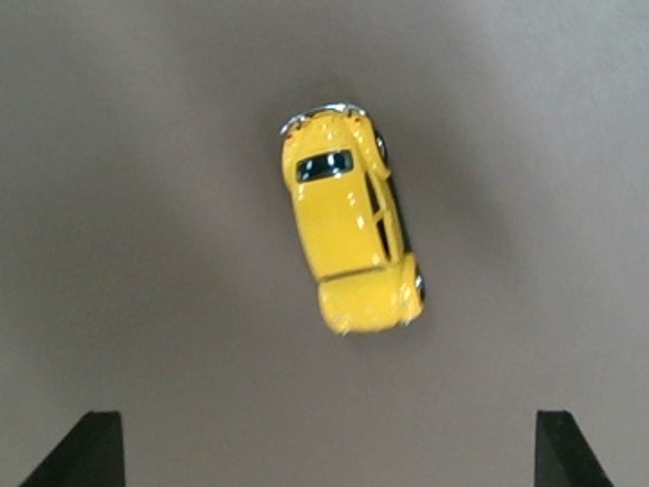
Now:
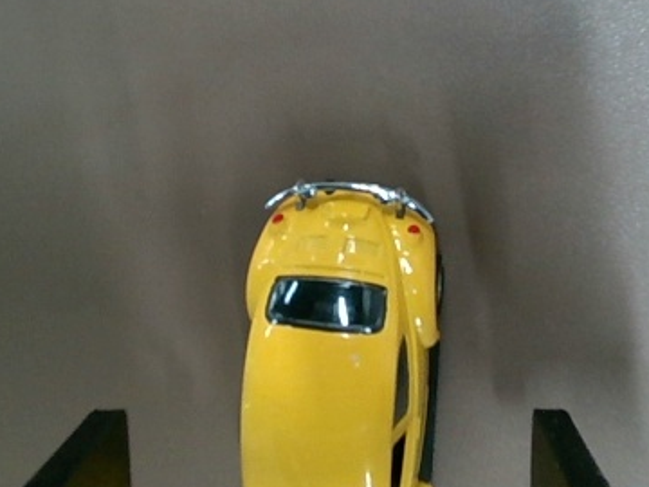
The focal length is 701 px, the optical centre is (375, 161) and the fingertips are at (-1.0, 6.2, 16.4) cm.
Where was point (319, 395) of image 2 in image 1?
[333, 210]
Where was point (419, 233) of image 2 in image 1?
[360, 121]
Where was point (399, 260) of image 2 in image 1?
[354, 136]
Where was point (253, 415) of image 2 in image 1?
[306, 233]
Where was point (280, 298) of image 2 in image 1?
[301, 172]
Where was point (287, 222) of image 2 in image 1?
[294, 137]
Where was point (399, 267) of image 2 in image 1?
[355, 139]
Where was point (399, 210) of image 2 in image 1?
[348, 113]
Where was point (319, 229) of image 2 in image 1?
[311, 134]
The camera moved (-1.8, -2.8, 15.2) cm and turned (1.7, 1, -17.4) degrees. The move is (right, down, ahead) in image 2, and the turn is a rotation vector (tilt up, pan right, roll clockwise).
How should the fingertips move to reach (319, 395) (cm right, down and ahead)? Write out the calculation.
Same point in image 1: (333, 210)
Lens distortion: small
With the camera's turn undone = (333, 210) rotated by (-1.7, -1, 17.4) degrees = (305, 214)
Disparity in y = 214 - 395 = -181 px
Pixels from centre = 214 - 161 = 53 px
Depth = (focal length * move down - pixels from centre * move ahead) / disparity = (701 * (-2.8) - 53 * 15.2) / (-181) = (-1962.8 - 805.6) / (-181) = -2768.4 / (-181) = 15.3 cm
Right of the camera = (x - centre x) * depth / focal length = (319 - 375) * 15.3 / 701 = -1.2 cm
Down from the camera = (y - centre y) * depth / focal length = (395 - 161) * 15.3 / 701 = 5.1 cm
Offset = (right, down, depth) - fingertips = (-1.2, 5.1, 15.3) - (-1.0, 6.2, 16.4) = (-0.2, -1.1, -1.1) cm
Between the fingers? maybe
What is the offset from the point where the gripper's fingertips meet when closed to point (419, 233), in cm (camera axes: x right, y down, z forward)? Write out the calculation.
Same point in image 1: (360, 121)
Lens distortion: small
With the camera's turn undone = (360, 121) rotated by (-1.7, -1, 17.4) degrees = (357, 137)
Disparity in y = 137 - 233 = -96 px
Pixels from centre = 137 - 161 = -24 px
Depth = (focal length * move down - pixels from centre * move ahead) / disparity = (701 * (-2.8) - (-24) * 15.2) / (-96) = (-1962.8 - (-364.8)) / (-96) = -1598 / (-96) = 16.6 cm
Right of the camera = (x - centre x) * depth / focal length = (419 - 375) * 16.6 / 701 = 1.0 cm
Down from the camera = (y - centre y) * depth / focal length = (233 - 161) * 16.6 / 701 = 1.7 cm
Offset = (right, down, depth) - fingertips = (1.0, 1.7, 16.6) - (-1.0, 6.2, 16.4) = (2.0, -4.5, 0.2) cm
Between the fingers? no
